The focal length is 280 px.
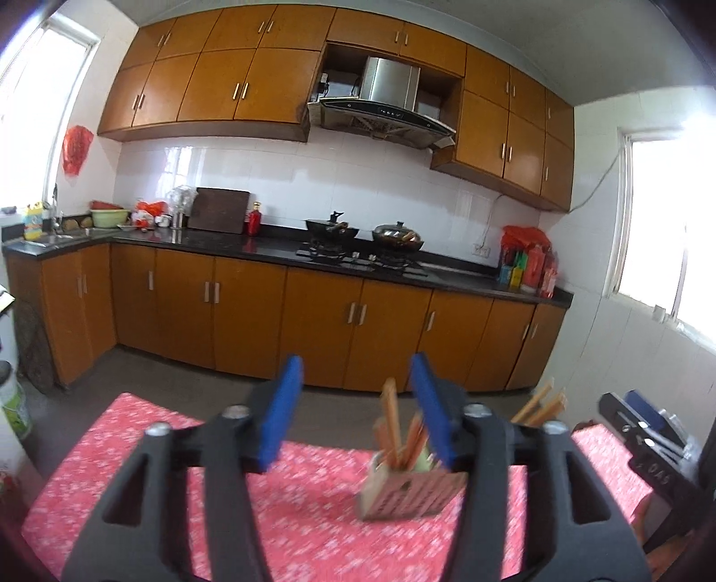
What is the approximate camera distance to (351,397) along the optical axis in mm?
1554

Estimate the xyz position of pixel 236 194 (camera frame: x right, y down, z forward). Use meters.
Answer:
(-0.814, -0.663, 1.647)

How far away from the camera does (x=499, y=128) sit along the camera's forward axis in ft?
4.611

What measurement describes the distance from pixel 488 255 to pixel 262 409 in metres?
2.249

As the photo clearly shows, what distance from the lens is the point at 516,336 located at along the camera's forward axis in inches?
62.65

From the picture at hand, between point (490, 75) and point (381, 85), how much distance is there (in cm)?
81.5

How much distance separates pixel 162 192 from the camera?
5.217 feet

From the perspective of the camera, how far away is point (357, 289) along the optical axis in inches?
54.07

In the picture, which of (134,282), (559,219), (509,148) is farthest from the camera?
(559,219)

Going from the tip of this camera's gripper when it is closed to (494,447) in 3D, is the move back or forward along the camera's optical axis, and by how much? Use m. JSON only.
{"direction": "back", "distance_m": 0.066}

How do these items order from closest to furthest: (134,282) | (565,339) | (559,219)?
1. (134,282)
2. (565,339)
3. (559,219)

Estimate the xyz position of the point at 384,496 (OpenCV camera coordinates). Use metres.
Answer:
(0.033, 0.242, 0.261)

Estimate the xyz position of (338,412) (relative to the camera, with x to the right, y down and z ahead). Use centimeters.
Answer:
(-10.4, 65.7, 139.9)

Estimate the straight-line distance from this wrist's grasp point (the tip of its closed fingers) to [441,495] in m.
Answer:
0.299

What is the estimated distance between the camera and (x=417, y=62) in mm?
1242

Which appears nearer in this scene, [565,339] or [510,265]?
[565,339]

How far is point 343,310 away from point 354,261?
10.59 inches

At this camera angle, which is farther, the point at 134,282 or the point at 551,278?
the point at 551,278

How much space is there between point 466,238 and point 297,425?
1.727 m

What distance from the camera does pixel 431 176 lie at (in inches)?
71.49

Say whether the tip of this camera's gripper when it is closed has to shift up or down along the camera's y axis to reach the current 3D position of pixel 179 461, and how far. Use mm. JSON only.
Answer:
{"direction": "down", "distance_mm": 20}

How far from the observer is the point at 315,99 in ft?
4.589

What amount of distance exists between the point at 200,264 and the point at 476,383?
1819 mm

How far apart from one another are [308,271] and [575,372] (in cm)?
188.9

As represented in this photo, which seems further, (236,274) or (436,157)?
(436,157)

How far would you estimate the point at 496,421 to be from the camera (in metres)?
0.076

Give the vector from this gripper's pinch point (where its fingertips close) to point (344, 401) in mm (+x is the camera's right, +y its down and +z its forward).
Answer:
(-74, 599, 1377)
